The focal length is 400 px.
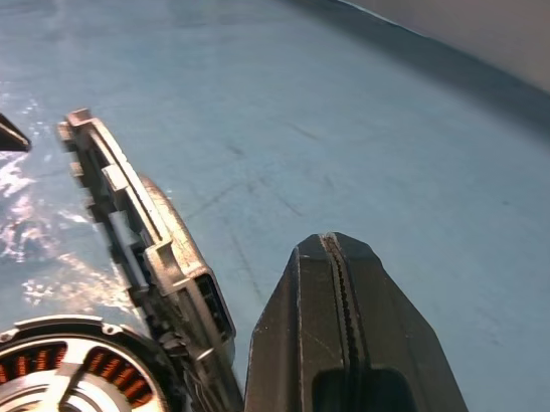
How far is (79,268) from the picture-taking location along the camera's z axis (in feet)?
0.685

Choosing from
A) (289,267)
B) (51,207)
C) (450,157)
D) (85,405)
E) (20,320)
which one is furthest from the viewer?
(450,157)

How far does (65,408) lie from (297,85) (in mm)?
355

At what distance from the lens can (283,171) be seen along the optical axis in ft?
0.969

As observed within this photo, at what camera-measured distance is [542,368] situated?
0.193 meters

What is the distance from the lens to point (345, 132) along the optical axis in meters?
0.351

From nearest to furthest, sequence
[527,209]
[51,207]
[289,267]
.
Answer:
[289,267] < [51,207] < [527,209]

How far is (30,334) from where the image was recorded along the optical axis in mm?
149

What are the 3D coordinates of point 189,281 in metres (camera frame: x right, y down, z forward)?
(-0.021, 0.019, 0.098)

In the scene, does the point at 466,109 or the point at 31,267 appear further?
the point at 466,109

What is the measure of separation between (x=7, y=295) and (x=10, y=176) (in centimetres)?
10.4

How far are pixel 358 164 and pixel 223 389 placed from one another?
241 millimetres

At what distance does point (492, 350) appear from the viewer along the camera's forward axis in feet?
0.649

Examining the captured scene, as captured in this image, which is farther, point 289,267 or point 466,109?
point 466,109

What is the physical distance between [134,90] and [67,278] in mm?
231

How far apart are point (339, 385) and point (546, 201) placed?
315 mm

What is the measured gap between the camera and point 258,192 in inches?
10.71

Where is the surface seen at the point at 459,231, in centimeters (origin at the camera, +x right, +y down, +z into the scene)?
(12.3, 1.7, 26.3)

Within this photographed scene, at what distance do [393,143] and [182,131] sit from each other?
0.180 metres

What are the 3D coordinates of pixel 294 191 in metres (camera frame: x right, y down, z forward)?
(0.013, -0.010, 0.278)

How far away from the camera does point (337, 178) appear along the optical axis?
295mm

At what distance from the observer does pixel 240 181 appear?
0.918 feet

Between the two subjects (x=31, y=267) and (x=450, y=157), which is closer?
(x=31, y=267)
